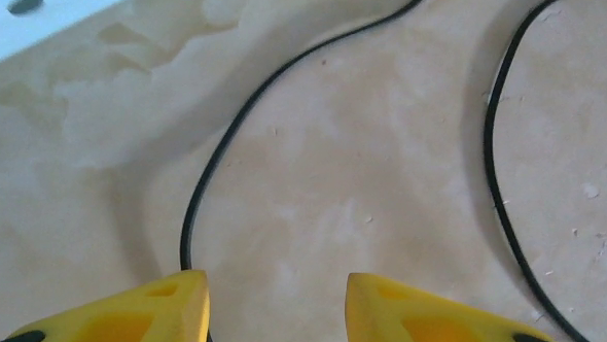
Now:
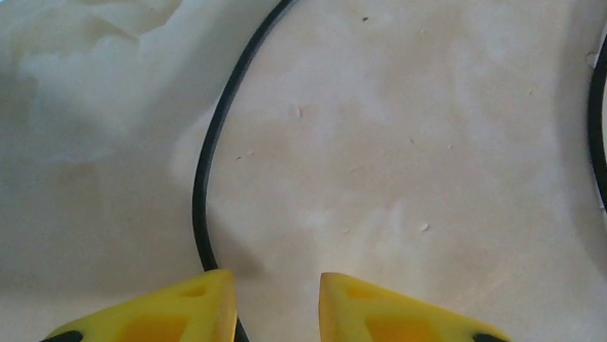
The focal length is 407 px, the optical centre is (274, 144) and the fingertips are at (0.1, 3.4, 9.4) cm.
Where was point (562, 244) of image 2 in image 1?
[468, 232]
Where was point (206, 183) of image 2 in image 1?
[204, 191]
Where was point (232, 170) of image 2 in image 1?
[223, 175]
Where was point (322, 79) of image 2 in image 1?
[292, 107]
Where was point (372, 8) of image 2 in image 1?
[329, 55]
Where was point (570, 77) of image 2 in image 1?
[470, 110]
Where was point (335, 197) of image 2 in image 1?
[301, 196]
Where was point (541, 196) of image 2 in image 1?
[453, 196]
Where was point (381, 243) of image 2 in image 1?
[337, 231]
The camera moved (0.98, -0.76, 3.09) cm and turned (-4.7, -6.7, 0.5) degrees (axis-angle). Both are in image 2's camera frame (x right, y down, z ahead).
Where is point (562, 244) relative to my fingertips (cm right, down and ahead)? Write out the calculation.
Match in image 1: (468, 232)
Lens distortion: small
Corrected for the turn = (468, 232) rotated by (4.7, 6.7, -0.5) degrees = (527, 200)
Disparity in y = 200 - 244 = -44 px
Pixels from centre = 200 - 144 = 56 px
Depth = (focal length × move down - pixels from centre × move ahead) / disparity = (407 × (-0.76) - 56 × 3.09) / (-44) = (-309.32 - 173.04) / (-44) = -482.36 / (-44) = 11.0 cm
Right of the camera = (x - centre x) × depth / focal length = (562 - 274) × 11.0 / 407 = 7.8 cm
Down from the camera = (y - centre y) × depth / focal length = (244 - 144) × 11.0 / 407 = 2.7 cm
From the fingertips = (right, down, depth) - fingertips = (7.8, 2.7, 11.0) - (0.1, 3.4, 9.4) = (7.7, -0.7, 1.6) cm
Between the fingers? no
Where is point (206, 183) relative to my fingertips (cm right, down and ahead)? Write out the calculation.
Match in image 1: (204, 191)
Lens distortion: small
Corrected for the turn = (204, 191) rotated by (4.7, 6.7, -0.5) degrees = (253, 157)
Disparity in x = 253 - 206 = 47 px
Pixels from centre = 253 - 274 = -21 px
Depth = (focal length × move right - pixels from centre × move ahead) / disparity = (407 × 0.98 - (-21) × 3.09) / 47 = (398.86 - (-64.89)) / 47 = 463.75 / 47 = 9.9 cm
Right of the camera = (x - centre x) × depth / focal length = (206 - 274) × 9.9 / 407 = -1.7 cm
Down from the camera = (y - centre y) × depth / focal length = (183 - 144) × 9.9 / 407 = 0.9 cm
From the fingertips = (right, down, depth) - fingertips = (-1.7, 0.9, 9.9) - (0.1, 3.4, 9.4) = (-1.8, -2.5, 0.5) cm
Between the fingers? no
